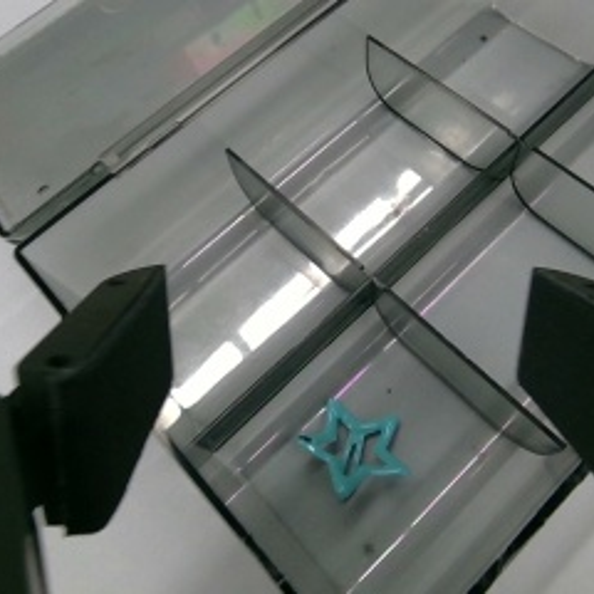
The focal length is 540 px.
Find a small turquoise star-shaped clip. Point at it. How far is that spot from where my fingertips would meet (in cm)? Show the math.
Where the fingertips would meet: at (359, 306), depth ≈ 11.2 cm
Small turquoise star-shaped clip: at (350, 469), depth ≈ 14.3 cm
Forward = object depth - fingertip depth = 14.3 - 11.2 = 3.1 cm
Right of the fingertips ≈ 0.0 cm
Down from the fingertips ≈ 4.4 cm
Straight-line distance = √(forward² + right² + down²) = √(3.1² + 0.0² + 4.4²) = 5.4 cm
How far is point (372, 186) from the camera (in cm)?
17.7
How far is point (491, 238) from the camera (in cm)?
16.6
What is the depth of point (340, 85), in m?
0.194
